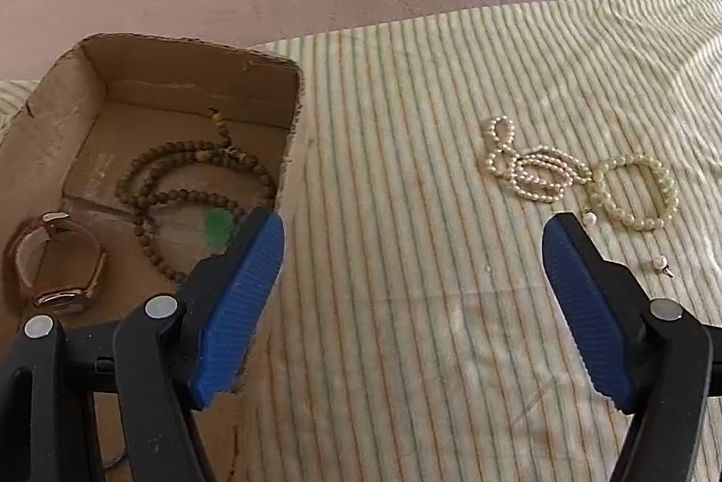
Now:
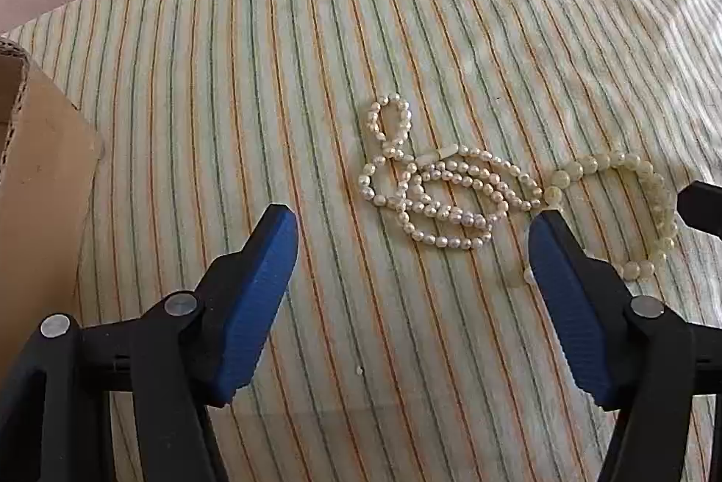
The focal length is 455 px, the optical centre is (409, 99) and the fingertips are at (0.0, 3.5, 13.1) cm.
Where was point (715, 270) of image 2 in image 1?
[708, 232]
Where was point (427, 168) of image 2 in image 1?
[524, 157]
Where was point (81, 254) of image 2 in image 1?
[298, 203]
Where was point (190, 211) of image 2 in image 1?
[380, 177]
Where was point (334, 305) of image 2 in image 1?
[473, 230]
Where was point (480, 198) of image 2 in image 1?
[555, 175]
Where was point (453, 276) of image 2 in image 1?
[541, 216]
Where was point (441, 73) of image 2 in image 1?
[529, 104]
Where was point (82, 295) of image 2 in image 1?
[297, 230]
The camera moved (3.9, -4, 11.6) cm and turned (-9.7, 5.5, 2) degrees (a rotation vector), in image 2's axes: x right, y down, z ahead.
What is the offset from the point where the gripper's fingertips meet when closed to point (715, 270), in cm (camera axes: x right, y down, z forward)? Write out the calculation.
Match in image 1: (708, 232)
Lens distortion: noticeable, but triangulation still works here
With the camera's turn undone = (708, 232) rotated by (9.7, -5.5, -2) degrees = (644, 138)
Parallax in y = 138 − 270 = -132 px
Pixels from centre = 138 − 99 = 39 px
Depth = (focal length × move down − pixels from centre × move ahead) ÷ parallax = (455 × (-4) − 39 × 11.6) ÷ (-132) = (-1820 − 452.4) ÷ (-132) = -2272.4 ÷ (-132) = 17.2 cm
Right of the camera ≈ 14.9 cm
Down from the camera ≈ 8.3 cm
Offset = (right, down, depth) − fingertips = (14.9, 8.3, 17.2) − (0.0, 3.5, 13.1) = (14.9, 4.8, 4.1) cm
If I closed now, would that point be between the fingertips? no
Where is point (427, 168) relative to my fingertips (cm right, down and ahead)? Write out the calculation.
Match in image 1: (524, 157)
Lens distortion: small
With the camera's turn undone = (524, 157) rotated by (9.7, -5.5, -2) degrees = (478, 76)
Parallax in y = 76 − 168 = -92 px
Pixels from centre = 76 − 99 = -23 px
Depth = (focal length × move down − pixels from centre × move ahead) ÷ parallax = (455 × (-4) − (-23) × 11.6) ÷ (-92) = (-1820 − (-266.8)) ÷ (-92) = -1553.2 ÷ (-92) = 16.9 cm
Right of the camera = (x − centre x) × depth ÷ focal length = (427 − 409) × 16.9 ÷ 455 = 0.7 cm
Down from the camera = (y − centre y) × depth ÷ focal length = (168 − 99) × 16.9 ÷ 455 = 2.6 cm
Offset = (right, down, depth) − fingertips = (0.7, 2.6, 16.9) − (0.0, 3.5, 13.1) = (0.7, -0.9, 3.8) cm
If I closed now, would that point be between the fingertips? no
